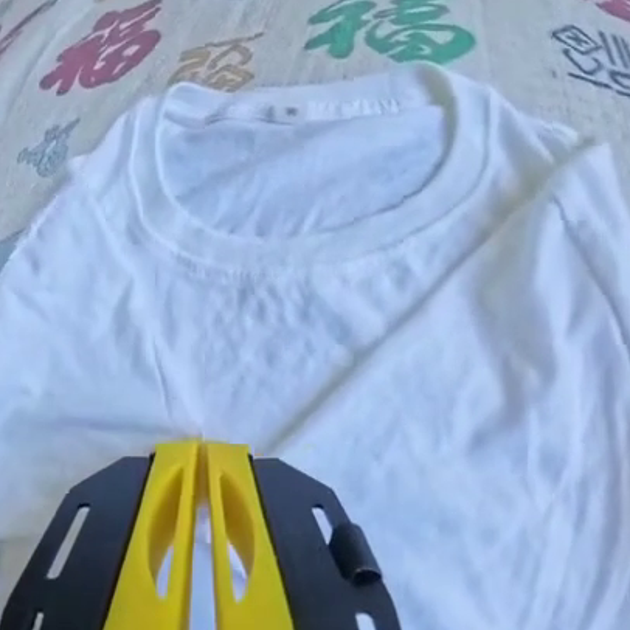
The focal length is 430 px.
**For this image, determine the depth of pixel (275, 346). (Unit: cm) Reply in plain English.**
Estimated at 16 centimetres.

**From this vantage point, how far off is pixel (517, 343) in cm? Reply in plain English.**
It's about 15 centimetres away.

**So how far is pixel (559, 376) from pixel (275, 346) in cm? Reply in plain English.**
10 centimetres

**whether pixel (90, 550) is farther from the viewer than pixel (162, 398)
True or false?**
false

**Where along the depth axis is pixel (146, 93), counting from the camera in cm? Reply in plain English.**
25 centimetres from the camera.

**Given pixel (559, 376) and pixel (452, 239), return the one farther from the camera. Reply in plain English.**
My answer is pixel (452, 239).

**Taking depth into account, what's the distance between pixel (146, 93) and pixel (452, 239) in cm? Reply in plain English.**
Close to 20 centimetres.

